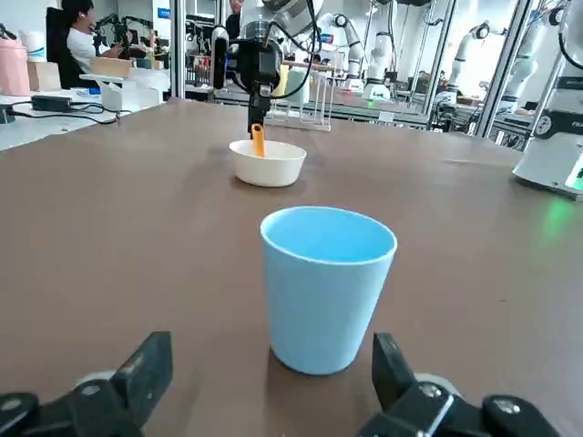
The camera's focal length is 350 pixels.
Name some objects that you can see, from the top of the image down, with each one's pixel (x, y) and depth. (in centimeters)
- cardboard box: [42, 76], 119.7 cm
- black power adapter: [39, 103], 89.5 cm
- white bowl: [281, 165], 50.0 cm
- light blue cup: [326, 269], 17.0 cm

